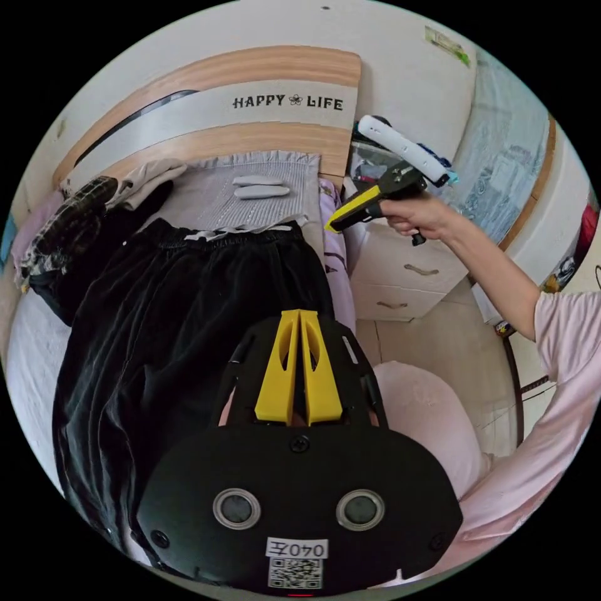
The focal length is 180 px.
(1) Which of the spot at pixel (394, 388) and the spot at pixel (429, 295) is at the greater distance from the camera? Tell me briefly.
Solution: The spot at pixel (429, 295) is farther.
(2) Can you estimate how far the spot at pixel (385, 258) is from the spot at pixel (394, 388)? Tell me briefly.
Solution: Close to 22.5 inches.
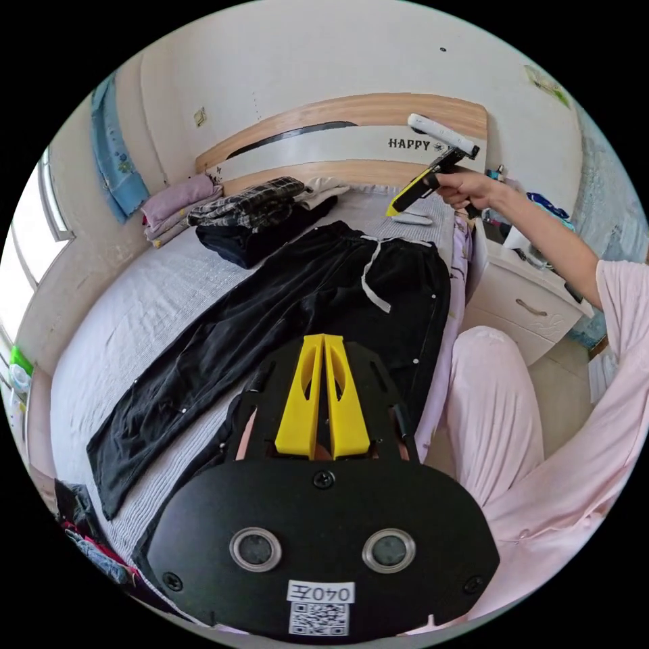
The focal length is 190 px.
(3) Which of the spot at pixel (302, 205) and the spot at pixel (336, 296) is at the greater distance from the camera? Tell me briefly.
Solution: The spot at pixel (302, 205) is farther.
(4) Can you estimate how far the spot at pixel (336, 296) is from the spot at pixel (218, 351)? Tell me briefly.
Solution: Close to 14.3 inches.
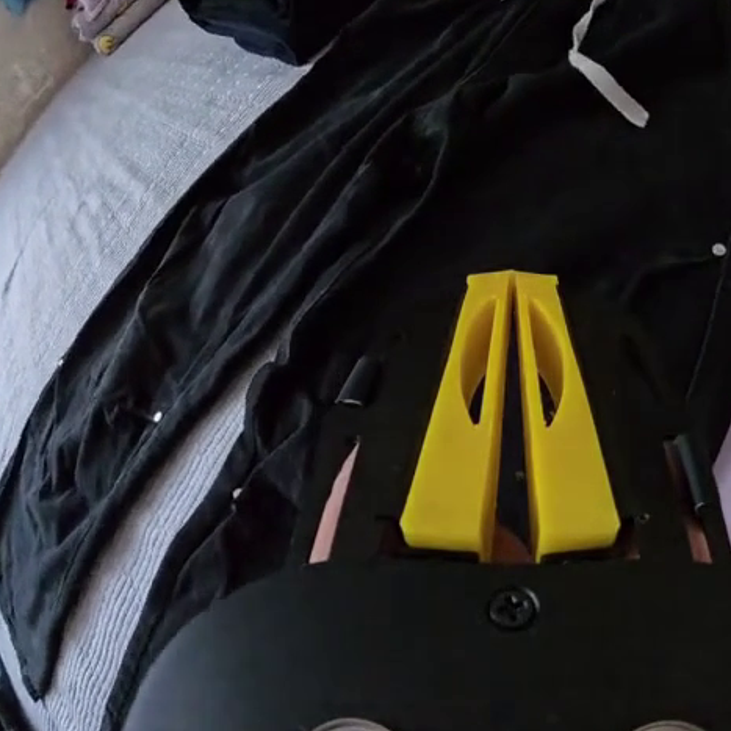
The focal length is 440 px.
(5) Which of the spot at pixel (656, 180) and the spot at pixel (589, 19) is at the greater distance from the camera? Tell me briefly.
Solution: The spot at pixel (589, 19) is farther.
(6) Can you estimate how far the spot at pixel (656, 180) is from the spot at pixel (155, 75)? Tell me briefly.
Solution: Close to 53.4 inches.
